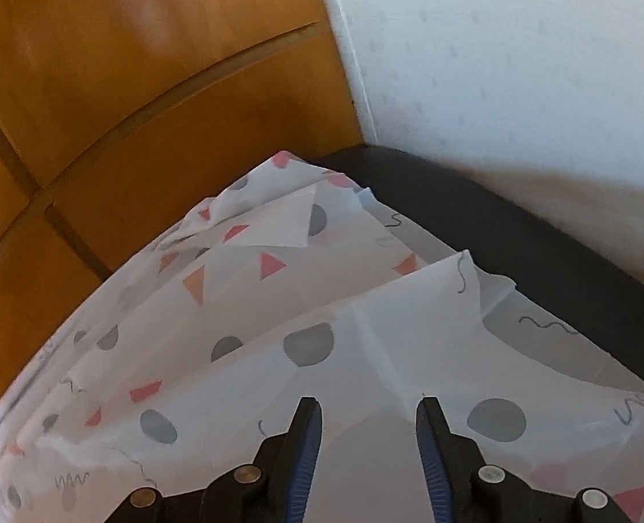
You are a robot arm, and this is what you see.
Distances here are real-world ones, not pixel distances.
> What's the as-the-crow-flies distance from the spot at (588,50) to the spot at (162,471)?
441 mm
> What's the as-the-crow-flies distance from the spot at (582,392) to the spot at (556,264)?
124 mm
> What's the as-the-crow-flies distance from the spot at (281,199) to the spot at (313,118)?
175 mm
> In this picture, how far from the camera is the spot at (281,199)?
331 mm
